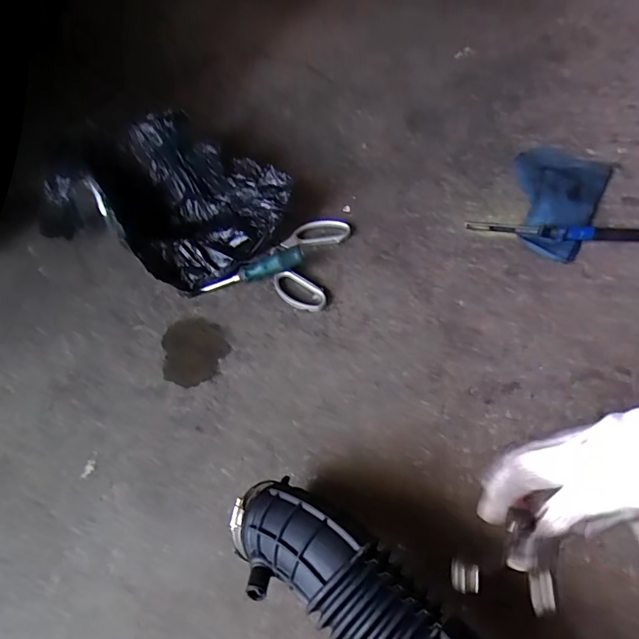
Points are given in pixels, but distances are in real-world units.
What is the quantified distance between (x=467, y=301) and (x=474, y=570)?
1.426ft

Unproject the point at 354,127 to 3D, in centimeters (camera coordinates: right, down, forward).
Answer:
(7.3, -39.6, 96.3)

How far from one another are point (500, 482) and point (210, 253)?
1.711 ft

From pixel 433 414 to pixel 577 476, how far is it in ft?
0.77

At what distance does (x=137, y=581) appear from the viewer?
0.47 m

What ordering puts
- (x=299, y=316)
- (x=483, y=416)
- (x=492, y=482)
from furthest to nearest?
(x=299, y=316), (x=483, y=416), (x=492, y=482)

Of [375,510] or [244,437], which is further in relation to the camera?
[244,437]

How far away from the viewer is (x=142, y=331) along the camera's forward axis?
66.3cm

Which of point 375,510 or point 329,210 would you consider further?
point 329,210

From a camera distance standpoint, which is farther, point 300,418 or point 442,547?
point 300,418

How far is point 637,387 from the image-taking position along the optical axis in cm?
56.6

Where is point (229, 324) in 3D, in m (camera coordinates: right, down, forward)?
(-0.128, 0.008, 0.658)

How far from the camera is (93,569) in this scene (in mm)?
482

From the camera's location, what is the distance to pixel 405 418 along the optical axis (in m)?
0.55

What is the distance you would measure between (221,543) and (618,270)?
646 millimetres

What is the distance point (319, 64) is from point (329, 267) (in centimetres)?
69.8

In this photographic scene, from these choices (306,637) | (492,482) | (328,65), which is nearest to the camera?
(492,482)

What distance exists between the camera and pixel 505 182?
0.82 m

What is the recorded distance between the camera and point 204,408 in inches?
22.96

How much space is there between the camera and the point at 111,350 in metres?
0.65

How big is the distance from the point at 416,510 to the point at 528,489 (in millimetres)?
173

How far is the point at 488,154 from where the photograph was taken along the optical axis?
89.4cm

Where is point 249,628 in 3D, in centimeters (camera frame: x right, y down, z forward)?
(-6.6, 29.3, 44.3)
